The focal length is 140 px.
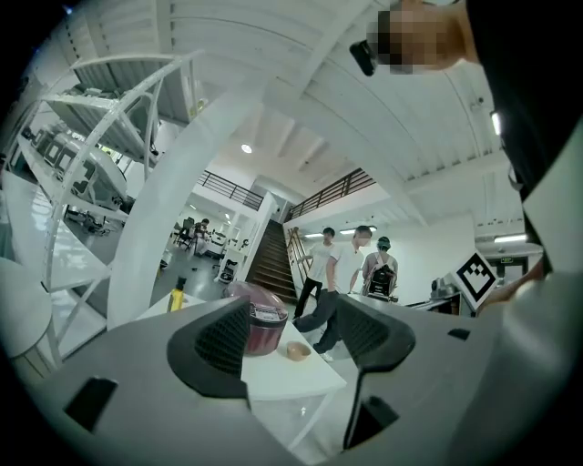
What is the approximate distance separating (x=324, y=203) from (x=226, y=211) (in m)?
4.811

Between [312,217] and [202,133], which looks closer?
[202,133]

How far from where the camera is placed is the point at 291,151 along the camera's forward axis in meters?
6.532

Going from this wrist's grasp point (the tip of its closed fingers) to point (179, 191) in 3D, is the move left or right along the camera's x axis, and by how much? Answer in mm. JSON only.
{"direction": "left", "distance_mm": 755}

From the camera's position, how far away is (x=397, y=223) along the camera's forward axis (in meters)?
2.895

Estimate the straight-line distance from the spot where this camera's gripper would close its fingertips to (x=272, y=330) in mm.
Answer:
405

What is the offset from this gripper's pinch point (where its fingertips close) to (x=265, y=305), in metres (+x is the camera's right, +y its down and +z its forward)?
(-0.116, 0.221, 0.353)

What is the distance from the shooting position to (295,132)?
17.362ft

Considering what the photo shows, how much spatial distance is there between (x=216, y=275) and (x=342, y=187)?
3.999 meters

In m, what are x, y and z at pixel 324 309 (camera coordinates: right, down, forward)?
(0.306, 0.813, 1.276)

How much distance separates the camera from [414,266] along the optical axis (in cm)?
218.5

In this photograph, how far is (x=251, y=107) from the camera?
3.414ft

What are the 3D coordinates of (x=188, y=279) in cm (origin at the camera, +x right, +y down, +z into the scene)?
(-182.0, 83.8, 192.0)

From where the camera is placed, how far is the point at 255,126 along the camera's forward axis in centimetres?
543.8

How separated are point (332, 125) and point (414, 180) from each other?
1.488 m

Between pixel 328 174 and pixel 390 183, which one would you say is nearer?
pixel 390 183

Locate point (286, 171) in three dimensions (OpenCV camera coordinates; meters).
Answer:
(-0.475, -3.377, 7.409)

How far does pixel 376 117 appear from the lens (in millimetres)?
1128

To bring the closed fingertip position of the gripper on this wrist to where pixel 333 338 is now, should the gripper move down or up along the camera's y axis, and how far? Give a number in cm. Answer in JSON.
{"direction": "down", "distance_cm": 111.9}

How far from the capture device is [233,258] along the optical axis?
267.6cm

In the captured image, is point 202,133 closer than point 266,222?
Yes

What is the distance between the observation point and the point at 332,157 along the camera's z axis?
19.817ft

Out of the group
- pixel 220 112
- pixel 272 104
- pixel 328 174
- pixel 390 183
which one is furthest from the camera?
pixel 328 174

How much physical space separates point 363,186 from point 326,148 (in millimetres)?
3830

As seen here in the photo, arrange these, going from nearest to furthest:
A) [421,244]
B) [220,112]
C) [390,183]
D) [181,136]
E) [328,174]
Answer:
[181,136] < [220,112] < [390,183] < [421,244] < [328,174]

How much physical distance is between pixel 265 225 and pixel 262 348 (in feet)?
8.387

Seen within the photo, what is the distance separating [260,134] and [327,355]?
26.286 feet
